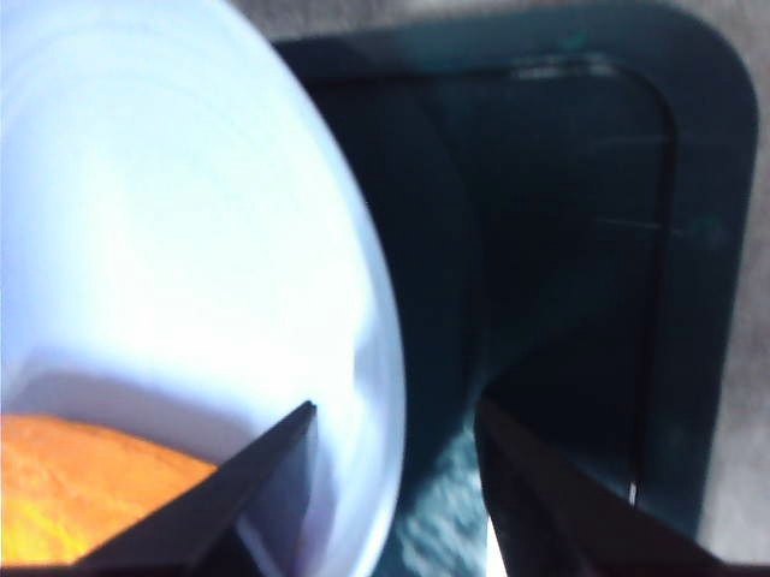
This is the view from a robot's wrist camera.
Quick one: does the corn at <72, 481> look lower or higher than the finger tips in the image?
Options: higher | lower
lower
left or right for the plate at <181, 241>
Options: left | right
left
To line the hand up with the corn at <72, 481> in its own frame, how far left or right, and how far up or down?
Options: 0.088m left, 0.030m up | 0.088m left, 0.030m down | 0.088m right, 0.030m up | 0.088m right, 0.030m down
0.088m left, 0.030m down
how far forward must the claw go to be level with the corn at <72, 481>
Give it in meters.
0.014m
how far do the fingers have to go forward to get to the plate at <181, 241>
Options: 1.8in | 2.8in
1.8in
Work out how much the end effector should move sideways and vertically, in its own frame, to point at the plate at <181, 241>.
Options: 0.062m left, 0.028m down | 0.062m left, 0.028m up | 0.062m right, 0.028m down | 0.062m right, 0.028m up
0.062m left, 0.028m up
